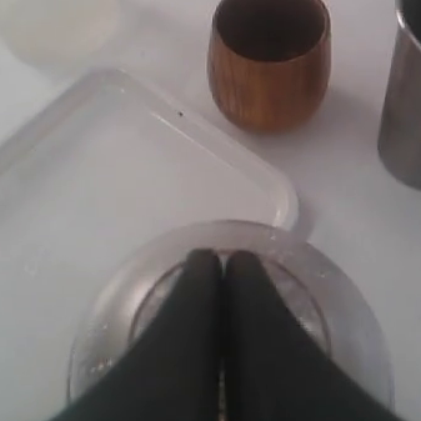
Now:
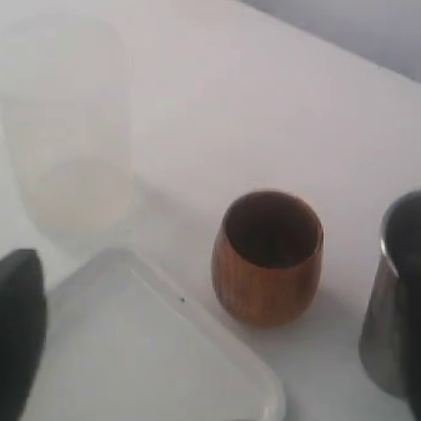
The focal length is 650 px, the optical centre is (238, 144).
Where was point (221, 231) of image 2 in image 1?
[213, 32]
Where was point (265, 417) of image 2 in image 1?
[275, 222]
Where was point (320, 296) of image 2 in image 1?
[331, 96]
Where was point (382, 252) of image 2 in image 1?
[400, 26]
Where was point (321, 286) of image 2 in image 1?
[332, 85]
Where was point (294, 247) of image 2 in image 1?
[298, 43]
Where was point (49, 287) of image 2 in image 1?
[34, 115]
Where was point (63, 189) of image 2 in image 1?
[32, 5]
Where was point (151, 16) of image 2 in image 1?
out of view
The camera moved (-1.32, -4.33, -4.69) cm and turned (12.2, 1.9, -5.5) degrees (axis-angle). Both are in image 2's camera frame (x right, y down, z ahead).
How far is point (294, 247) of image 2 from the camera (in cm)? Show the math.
In image 1: (298, 43)
Lens distortion: small
Without the rotation = (298, 43) rotated by (-12.2, -1.9, 5.5) degrees = (278, 187)
Shift in y = 187 − 247 = -60 px
Pixels from centre = 187 − 144 = 43 px
Depth = (focal length × move down − pixels from centre × move ahead) ÷ shift = (650 × (-4.33) − 43 × (-4.69)) ÷ (-60) = (-2814.5 − (-201.67)) ÷ (-60) = -2612.83 ÷ (-60) = 43.5 cm
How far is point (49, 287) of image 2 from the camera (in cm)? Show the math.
In image 1: (34, 115)
Lens distortion: small
Without the rotation = (34, 115) rotated by (-12.2, -1.9, 5.5) degrees = (5, 234)
Shift in y = 234 − 287 = -53 px
Pixels from centre = 234 − 144 = 90 px
Depth = (focal length × move down − pixels from centre × move ahead) ÷ shift = (650 × (-4.33) − 90 × (-4.69)) ÷ (-53) = (-2814.5 − (-422.1)) ÷ (-53) = -2392.4 ÷ (-53) = 45.1 cm
